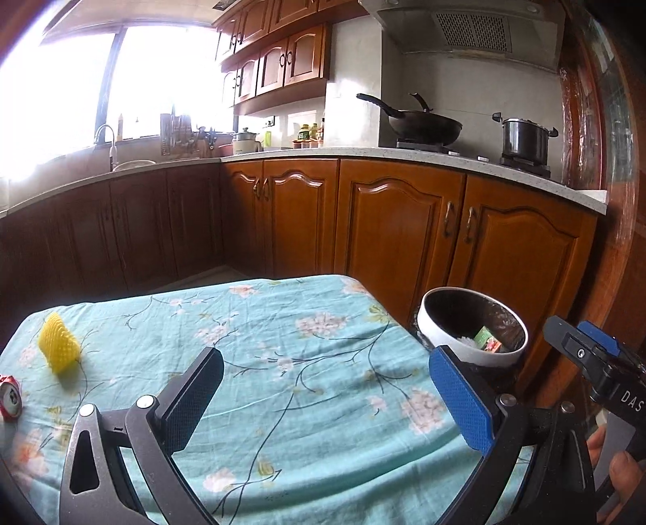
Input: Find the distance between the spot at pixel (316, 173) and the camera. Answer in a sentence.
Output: The distance between the camera and the spot at pixel (316, 173) comes out to 91.6 centimeters.
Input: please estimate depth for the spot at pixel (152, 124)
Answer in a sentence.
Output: The scene depth at the spot at pixel (152, 124) is 140.3 centimeters.
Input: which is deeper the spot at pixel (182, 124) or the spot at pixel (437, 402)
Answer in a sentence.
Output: Depth comparison of the spot at pixel (182, 124) and the spot at pixel (437, 402): the farther is the spot at pixel (182, 124).
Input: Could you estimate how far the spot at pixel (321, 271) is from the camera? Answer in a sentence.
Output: The camera sees the spot at pixel (321, 271) at a depth of 100.7 centimeters.
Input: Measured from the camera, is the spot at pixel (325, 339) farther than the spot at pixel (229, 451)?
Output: yes
